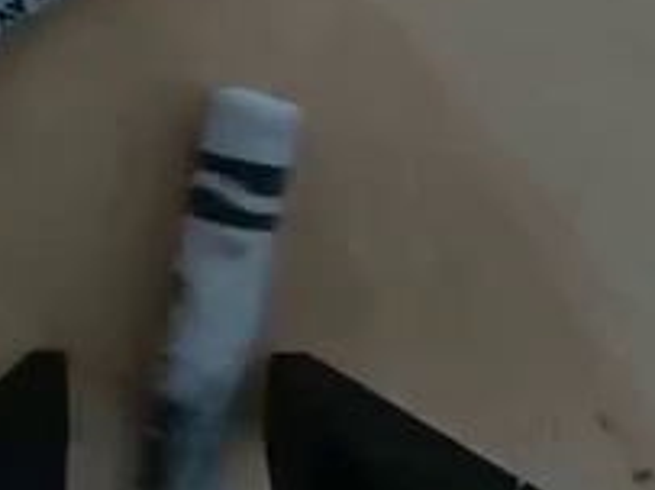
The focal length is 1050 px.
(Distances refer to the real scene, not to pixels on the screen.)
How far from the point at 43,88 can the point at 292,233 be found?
0.027 metres

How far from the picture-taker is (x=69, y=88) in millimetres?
91

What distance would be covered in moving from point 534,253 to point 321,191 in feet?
0.073

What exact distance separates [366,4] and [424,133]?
13mm

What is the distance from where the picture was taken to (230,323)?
0.326 feet

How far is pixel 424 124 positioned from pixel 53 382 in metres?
0.042

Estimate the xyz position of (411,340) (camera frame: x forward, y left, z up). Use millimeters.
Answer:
(107, -7, -9)

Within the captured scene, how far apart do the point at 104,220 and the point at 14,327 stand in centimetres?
1.3

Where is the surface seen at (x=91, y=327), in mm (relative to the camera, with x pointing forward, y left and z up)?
(97, 22, -8)

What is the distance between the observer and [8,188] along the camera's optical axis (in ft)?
0.300

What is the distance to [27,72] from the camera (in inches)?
3.53

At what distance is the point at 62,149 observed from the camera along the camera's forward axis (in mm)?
92

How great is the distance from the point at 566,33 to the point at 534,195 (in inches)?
0.60

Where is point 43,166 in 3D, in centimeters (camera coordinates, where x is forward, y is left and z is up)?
(9.2, 2.5, 0.7)

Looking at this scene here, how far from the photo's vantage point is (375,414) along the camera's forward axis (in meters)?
0.090

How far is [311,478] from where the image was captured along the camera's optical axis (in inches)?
3.57

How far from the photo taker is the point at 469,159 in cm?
10.4

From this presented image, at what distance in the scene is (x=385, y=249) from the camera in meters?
0.104
